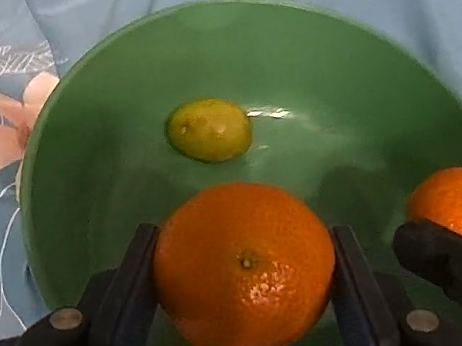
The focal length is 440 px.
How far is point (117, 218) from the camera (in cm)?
20.8
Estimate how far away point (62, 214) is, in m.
0.164
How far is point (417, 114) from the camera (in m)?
0.227
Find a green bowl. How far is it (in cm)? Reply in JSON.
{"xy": [353, 122], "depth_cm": 25.9}
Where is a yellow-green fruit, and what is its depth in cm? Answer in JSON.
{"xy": [207, 128], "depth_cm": 23.2}
